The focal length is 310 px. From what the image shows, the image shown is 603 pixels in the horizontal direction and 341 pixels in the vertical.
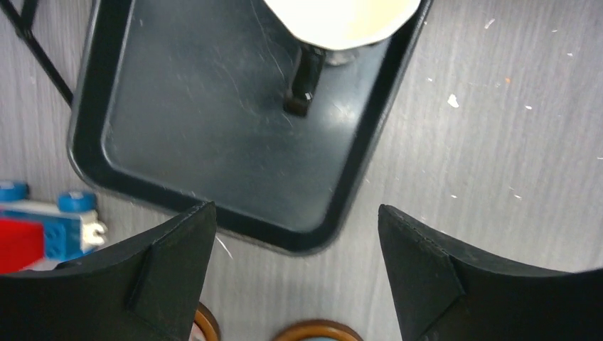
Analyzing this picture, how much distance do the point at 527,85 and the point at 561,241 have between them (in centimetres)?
14.6

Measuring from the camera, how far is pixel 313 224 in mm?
281

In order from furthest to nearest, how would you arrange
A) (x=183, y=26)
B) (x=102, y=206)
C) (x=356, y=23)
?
(x=102, y=206)
(x=183, y=26)
(x=356, y=23)

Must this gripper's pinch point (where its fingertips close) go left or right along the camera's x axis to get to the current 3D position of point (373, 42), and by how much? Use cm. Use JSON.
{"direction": "right", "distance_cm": 3.7}

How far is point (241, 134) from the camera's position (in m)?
0.27

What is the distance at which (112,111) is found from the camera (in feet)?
0.88

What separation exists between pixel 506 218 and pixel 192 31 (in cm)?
31.9

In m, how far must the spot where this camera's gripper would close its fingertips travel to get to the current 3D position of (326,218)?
0.13

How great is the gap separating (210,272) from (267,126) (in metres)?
0.15

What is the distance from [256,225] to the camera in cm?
27.6

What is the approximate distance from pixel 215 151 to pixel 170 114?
0.05m

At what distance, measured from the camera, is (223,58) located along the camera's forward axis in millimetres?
257

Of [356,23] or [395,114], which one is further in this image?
[395,114]

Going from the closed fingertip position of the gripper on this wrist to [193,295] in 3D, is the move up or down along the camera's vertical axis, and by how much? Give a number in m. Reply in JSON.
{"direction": "down", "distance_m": 0.030}

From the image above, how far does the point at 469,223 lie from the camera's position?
277 millimetres

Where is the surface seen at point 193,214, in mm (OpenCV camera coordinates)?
(-43, 17, 123)

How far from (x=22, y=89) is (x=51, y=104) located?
0.03 meters

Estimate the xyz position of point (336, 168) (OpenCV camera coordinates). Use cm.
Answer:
(3.1, -0.3, 27.1)

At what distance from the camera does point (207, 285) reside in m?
0.30

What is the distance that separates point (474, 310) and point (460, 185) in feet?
0.75

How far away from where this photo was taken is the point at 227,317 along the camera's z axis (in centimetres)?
30.5

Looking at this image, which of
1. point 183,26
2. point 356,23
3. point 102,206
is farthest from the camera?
point 102,206

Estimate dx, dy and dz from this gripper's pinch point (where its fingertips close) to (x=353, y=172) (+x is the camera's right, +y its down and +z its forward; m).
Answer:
(0.046, -0.018, 0.106)

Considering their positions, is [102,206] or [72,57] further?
[102,206]

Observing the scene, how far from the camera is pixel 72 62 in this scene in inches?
10.36

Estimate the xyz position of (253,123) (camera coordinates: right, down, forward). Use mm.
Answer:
(-41, -43, 267)
